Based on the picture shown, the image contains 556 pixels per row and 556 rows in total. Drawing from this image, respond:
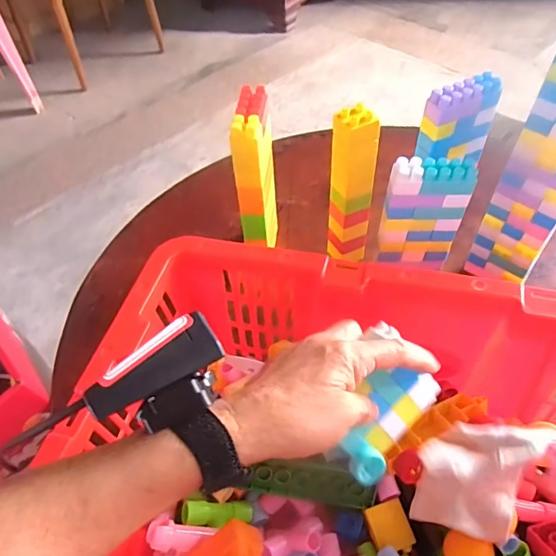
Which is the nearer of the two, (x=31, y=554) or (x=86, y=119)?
(x=31, y=554)

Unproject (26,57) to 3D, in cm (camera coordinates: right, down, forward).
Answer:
(-98.1, -84.7, 198.1)

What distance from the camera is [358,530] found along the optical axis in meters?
0.354

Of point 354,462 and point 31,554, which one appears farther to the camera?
point 354,462

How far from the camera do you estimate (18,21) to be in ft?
6.381

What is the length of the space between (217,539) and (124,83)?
1.916 m

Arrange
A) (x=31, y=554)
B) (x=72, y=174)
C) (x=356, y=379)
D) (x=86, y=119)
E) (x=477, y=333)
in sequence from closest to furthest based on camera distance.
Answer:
(x=31, y=554) < (x=356, y=379) < (x=477, y=333) < (x=72, y=174) < (x=86, y=119)

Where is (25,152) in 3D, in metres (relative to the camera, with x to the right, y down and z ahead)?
(-0.859, -0.413, 1.677)

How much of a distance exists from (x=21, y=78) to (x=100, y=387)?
1.851 m

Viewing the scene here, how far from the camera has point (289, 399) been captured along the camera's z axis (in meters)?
0.243

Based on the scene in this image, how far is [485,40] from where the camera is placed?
6.853ft

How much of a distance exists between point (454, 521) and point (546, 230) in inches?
12.73

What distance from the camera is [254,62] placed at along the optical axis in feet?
6.420

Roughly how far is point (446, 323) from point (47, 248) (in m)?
1.255

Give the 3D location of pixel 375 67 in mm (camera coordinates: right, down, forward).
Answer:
(399, -837, 1985)

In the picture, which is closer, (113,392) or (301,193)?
(113,392)

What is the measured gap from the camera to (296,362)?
0.267 metres

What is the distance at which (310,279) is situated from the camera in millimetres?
382

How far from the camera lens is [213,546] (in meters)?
0.312

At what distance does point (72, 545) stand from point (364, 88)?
1928 millimetres

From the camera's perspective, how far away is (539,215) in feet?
1.567

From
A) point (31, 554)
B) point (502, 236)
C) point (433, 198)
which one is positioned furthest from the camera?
point (502, 236)

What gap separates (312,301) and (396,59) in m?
1.920
